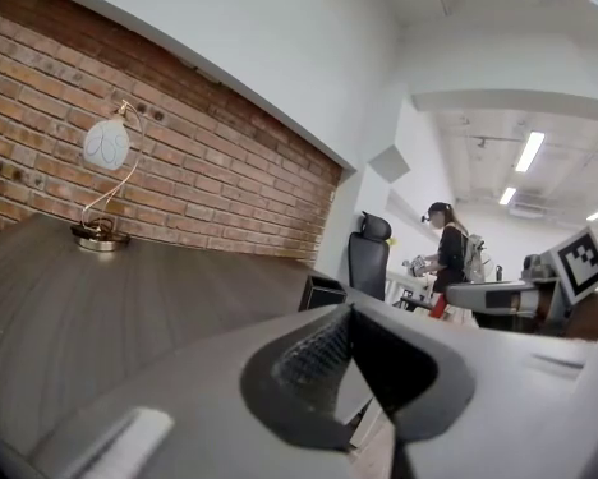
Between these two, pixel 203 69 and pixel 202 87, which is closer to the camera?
pixel 203 69

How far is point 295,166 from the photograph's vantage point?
1013 millimetres

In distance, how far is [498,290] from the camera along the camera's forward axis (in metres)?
0.136

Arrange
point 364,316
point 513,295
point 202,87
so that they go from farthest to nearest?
point 202,87
point 513,295
point 364,316

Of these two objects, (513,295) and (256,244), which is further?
(256,244)

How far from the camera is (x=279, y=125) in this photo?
87.4cm

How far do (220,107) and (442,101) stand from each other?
1.444m

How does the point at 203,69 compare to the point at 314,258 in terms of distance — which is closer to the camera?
the point at 203,69

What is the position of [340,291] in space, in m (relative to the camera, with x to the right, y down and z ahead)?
(0.092, 0.122, 0.433)

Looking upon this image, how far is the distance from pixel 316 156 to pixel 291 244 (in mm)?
544

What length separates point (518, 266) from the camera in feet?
9.640

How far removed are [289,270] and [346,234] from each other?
451 millimetres

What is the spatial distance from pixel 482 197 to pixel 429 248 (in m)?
2.220

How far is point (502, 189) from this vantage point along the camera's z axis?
9.558ft

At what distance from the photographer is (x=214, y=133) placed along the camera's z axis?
714 millimetres

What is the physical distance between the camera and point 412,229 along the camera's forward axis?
2.597 m

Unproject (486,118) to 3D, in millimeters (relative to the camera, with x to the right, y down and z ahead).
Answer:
(2510, -1635, 1514)

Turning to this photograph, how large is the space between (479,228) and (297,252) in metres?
5.402

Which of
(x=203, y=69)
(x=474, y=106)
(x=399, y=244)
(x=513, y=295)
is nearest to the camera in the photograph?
(x=513, y=295)

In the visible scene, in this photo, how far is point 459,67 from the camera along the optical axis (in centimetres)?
71.0

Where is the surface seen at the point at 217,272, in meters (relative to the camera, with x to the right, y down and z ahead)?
(-0.270, 0.112, 0.645)

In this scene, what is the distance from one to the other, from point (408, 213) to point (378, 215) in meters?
1.105

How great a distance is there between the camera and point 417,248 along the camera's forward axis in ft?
9.880
